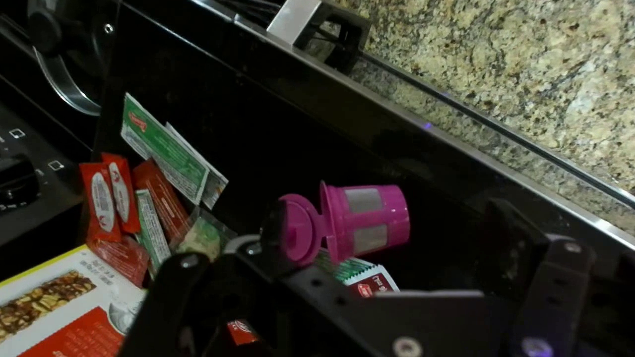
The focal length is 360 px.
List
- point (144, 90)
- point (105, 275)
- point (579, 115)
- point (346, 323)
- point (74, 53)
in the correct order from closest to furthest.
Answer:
point (346, 323)
point (144, 90)
point (105, 275)
point (579, 115)
point (74, 53)

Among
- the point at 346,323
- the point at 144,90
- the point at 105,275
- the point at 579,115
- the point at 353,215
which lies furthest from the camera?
the point at 579,115

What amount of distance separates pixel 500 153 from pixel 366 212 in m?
0.333

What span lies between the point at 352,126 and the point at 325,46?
8.97 inches

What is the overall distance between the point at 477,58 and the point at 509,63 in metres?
0.036

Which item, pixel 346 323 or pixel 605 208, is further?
pixel 605 208

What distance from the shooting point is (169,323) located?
84 millimetres

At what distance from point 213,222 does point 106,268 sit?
0.145 m

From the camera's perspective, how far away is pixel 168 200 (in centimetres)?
30.6

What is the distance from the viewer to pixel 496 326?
3.37 inches

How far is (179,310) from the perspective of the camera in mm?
88

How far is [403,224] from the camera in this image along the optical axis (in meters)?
0.214

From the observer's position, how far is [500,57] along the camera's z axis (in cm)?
44.1

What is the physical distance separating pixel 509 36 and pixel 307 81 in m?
0.325

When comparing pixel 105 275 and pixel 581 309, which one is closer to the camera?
pixel 581 309

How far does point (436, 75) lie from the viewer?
47.3 cm

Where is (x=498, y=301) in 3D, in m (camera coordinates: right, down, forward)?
(0.046, 0.032, 0.095)

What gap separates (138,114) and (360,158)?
18.0 centimetres

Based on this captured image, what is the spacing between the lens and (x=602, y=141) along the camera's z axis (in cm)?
42.8

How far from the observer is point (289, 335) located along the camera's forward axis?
0.327 feet

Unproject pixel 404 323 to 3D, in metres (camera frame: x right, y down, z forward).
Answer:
(0.018, 0.031, 0.078)

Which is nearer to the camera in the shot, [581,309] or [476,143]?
[581,309]

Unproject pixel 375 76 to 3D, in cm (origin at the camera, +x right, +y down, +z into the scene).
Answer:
(7.6, -14.0, 49.5)
